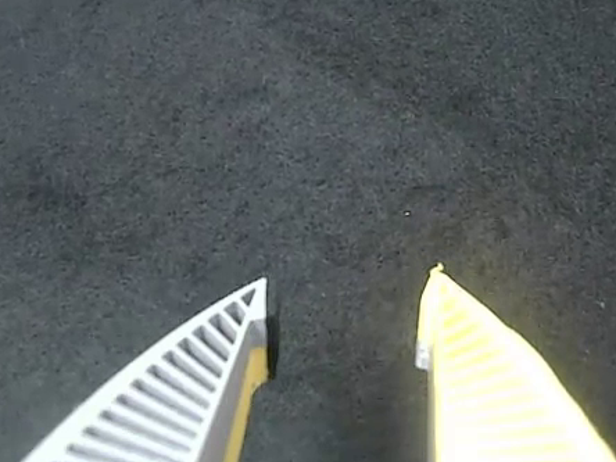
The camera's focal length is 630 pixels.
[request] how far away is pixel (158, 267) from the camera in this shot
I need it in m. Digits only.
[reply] 0.174
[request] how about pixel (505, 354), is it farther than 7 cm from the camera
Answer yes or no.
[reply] Yes.
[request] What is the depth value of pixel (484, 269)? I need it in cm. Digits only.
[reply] 17.8
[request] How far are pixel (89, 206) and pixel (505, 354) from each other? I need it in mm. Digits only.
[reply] 123
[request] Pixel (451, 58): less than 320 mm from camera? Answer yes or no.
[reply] Yes.
